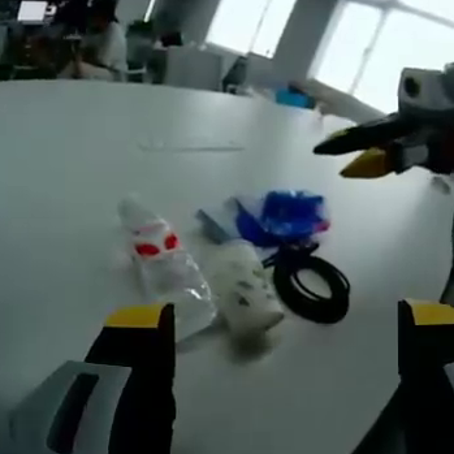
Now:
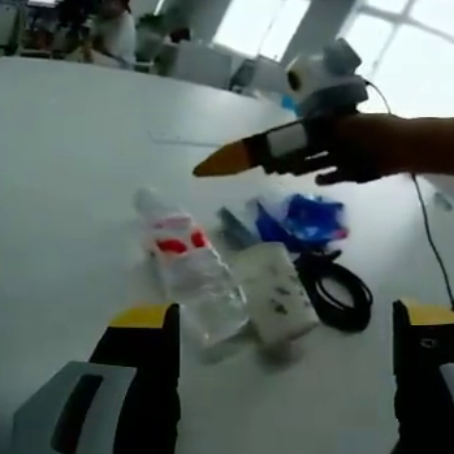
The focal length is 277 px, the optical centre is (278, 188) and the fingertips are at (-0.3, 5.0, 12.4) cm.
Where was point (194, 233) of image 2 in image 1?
[168, 237]
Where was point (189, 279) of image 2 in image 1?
[164, 278]
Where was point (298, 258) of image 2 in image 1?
[276, 252]
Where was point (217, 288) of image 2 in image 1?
[189, 285]
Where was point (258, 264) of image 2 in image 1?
[224, 262]
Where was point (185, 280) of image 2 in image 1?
[161, 279]
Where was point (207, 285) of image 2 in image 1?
[180, 283]
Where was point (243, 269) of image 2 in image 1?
[212, 267]
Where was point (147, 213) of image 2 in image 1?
[130, 221]
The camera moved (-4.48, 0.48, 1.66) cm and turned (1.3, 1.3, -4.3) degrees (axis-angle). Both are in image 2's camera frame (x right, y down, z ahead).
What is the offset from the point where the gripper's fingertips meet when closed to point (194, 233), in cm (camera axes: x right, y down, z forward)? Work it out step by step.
Same point in image 1: (168, 237)
Lens distortion: too large to triangulate
Estimated depth ≈ 23.4 cm
Right of the camera ≈ -7.4 cm
Down from the camera ≈ 4.0 cm
Offset = (right, down, depth) − fingertips = (-7.4, 4.0, 23.4) − (-0.3, 5.0, 12.4) = (-7.1, -1.0, 11.0) cm
Between the fingers? no
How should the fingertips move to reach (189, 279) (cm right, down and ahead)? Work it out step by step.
Same point in image 1: (164, 278)
Lens distortion: too large to triangulate
Estimated depth ≈ 21.3 cm
Right of the camera ≈ -7.4 cm
Down from the camera ≈ 7.5 cm
Offset = (right, down, depth) − fingertips = (-7.4, 7.5, 21.3) − (-0.3, 5.0, 12.4) = (-7.1, 2.5, 8.9) cm
Between the fingers? no
